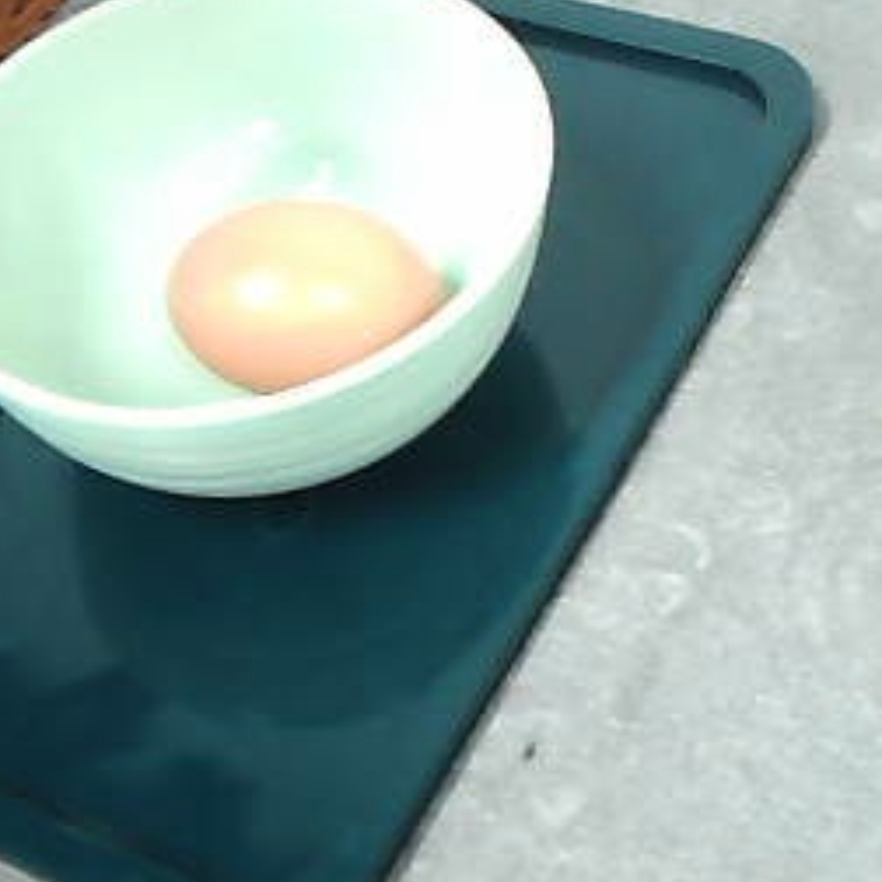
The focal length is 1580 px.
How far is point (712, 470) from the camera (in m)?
0.342
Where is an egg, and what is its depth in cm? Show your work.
Pixel: (292, 288)
Opposite edges: (184, 341), (396, 235)
Size in pixels = √((396 − 184)² + (341 − 235)²) = 237 px
True size ≈ 5.2 cm
Depth = focal length × true size ÷ size in pixels = 1580 × 5.2 ÷ 237 = 34.7 cm
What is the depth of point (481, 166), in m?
0.341
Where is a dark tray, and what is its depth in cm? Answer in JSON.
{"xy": [190, 708], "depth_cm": 32.1}
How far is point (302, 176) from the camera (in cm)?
37.6
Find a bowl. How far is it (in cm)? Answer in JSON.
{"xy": [222, 89], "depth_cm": 36.8}
